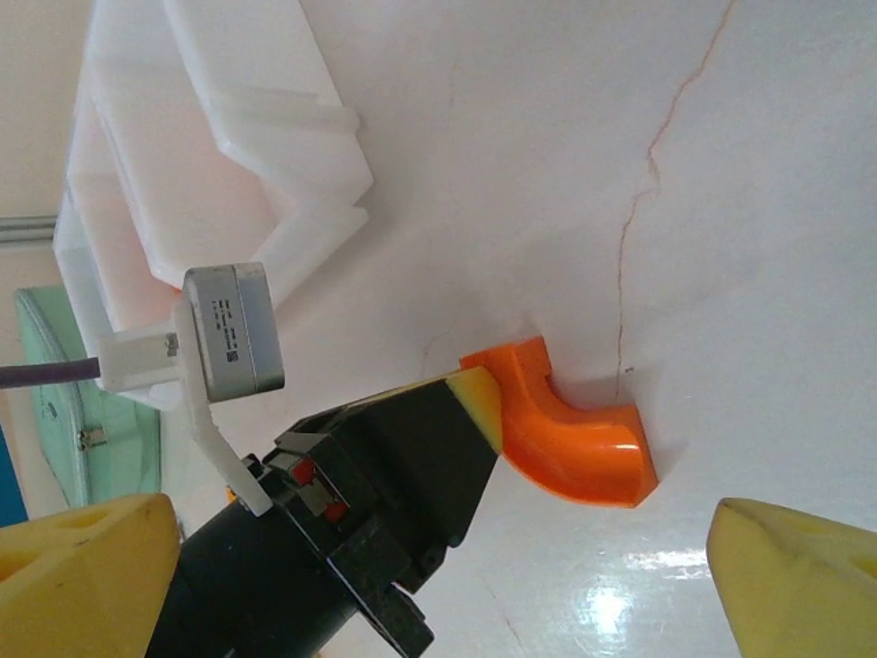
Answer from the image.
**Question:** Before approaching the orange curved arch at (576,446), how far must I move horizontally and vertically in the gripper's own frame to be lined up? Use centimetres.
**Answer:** 5.1 cm to the right, then 5.9 cm down

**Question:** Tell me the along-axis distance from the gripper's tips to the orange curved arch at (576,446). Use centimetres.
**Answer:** about 9.4 cm

